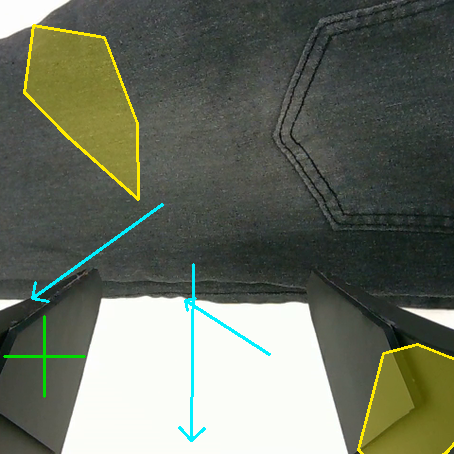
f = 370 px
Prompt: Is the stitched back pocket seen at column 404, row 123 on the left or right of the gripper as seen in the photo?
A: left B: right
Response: B

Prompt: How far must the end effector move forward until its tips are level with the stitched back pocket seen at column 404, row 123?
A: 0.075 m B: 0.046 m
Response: A

